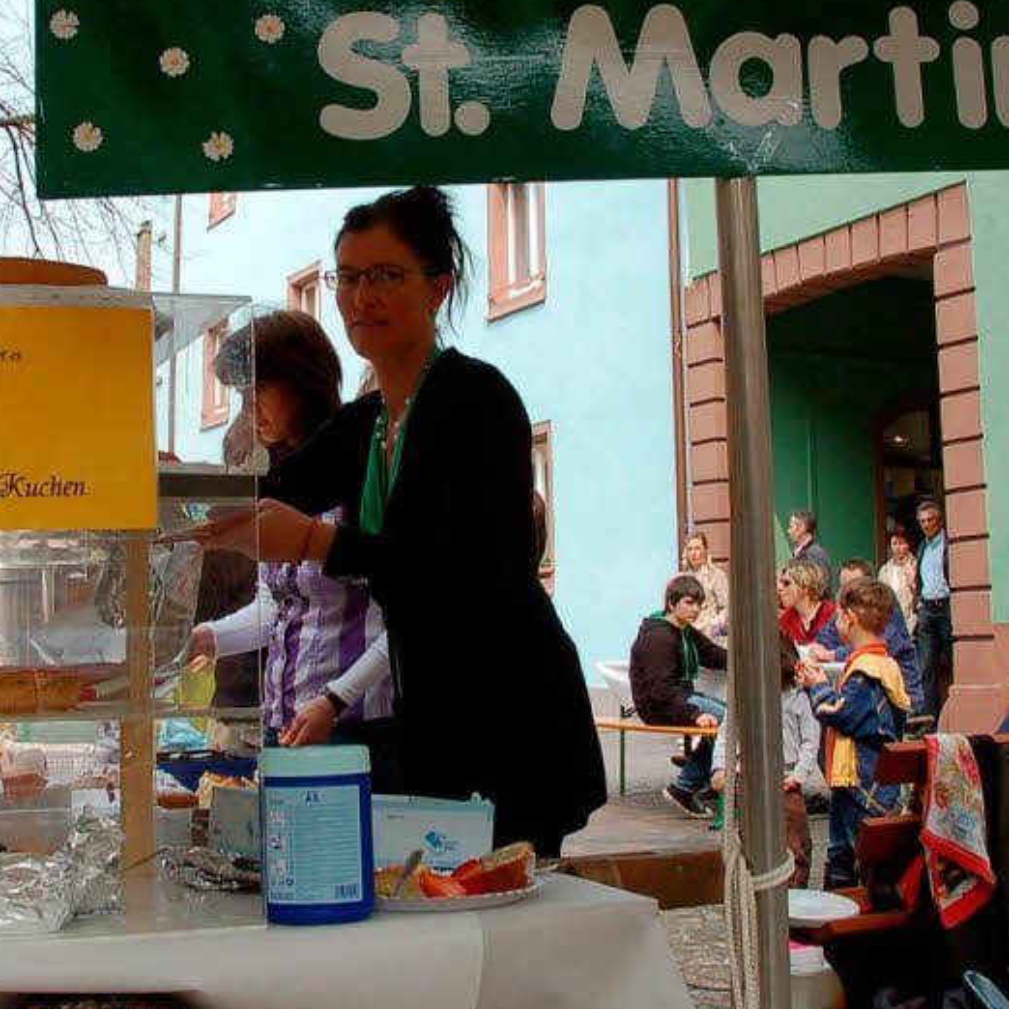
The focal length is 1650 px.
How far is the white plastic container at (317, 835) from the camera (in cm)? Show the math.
Edges: (312, 746), (319, 925)
Real size ≈ 19.4 cm
Apparent size = √((319 - 312)² + (925 - 746)²) = 179 px
Depth = focal length × real size / apparent size = 1650 × 19.4 / 179 = 178.8 cm
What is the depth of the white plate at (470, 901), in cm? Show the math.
Edges: (377, 908), (539, 890)
Real size ≈ 18.3 cm
Apparent size = √((539 - 377)² + (908 - 890)²) = 163 px
Depth = focal length × real size / apparent size = 1650 × 18.3 / 163 = 185.2 cm
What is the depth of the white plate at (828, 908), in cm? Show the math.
Edges: (787, 908), (860, 908)
Real size ≈ 17.0 cm
Apparent size = 860 - 787 = 73 px
Depth = focal length × real size / apparent size = 1650 × 17.0 / 73 = 384.2 cm
